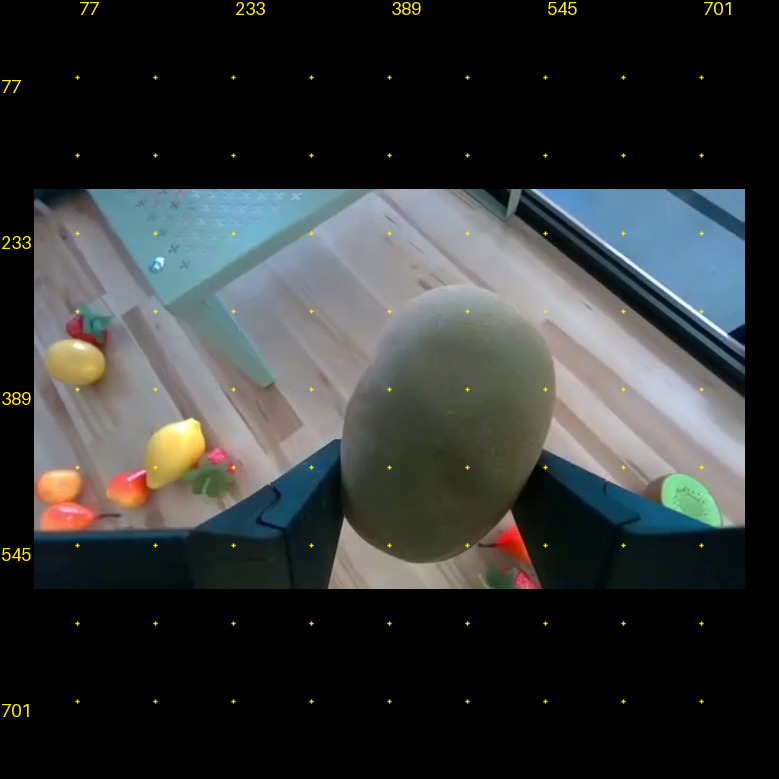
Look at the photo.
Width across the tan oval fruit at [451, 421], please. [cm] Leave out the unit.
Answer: 4.5
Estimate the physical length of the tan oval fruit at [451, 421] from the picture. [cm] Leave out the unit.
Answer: 6.3
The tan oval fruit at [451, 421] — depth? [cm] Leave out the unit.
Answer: 7.6
